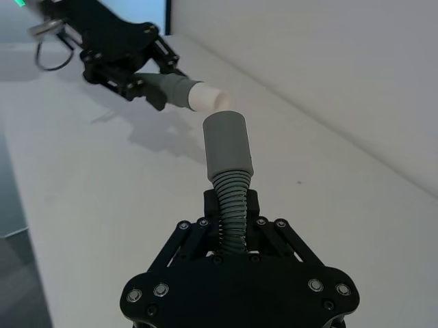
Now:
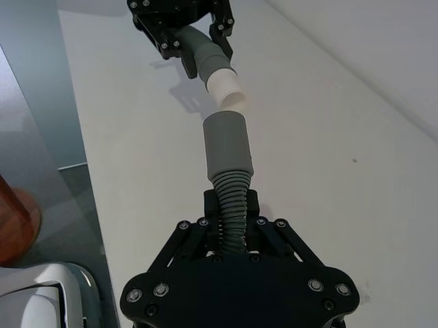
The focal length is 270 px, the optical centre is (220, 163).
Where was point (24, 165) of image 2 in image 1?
out of view
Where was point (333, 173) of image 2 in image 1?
[270, 196]
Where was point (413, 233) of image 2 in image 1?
[348, 239]
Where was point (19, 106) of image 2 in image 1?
out of view
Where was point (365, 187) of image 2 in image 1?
[300, 205]
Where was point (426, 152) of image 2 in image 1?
[345, 163]
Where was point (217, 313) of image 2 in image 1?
on the gripper
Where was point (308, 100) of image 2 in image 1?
hidden
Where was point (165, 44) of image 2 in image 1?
moved
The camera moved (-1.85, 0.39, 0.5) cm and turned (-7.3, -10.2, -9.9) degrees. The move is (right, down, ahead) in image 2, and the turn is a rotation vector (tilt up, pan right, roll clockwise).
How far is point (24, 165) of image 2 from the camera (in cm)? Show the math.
Same point in image 1: out of view, so can't triangulate
Depth ~ 91.5 cm
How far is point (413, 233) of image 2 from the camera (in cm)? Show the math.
Same point in image 1: (348, 239)
Lens distortion: small
With the camera's turn undone = (348, 239) rotated by (7.3, 10.2, 9.9) degrees = (393, 235)
Parallax in x = 393 - 413 = -20 px
Pixels from centre = 393 - 220 = 173 px
Depth = (focal length * move right - pixels from centre * move ahead) / parallax = (270 * (-1.85) - 173 * 0.5) / (-20) = (-499.5 - 86.5) / (-20) = -586 / (-20) = 29.3 cm
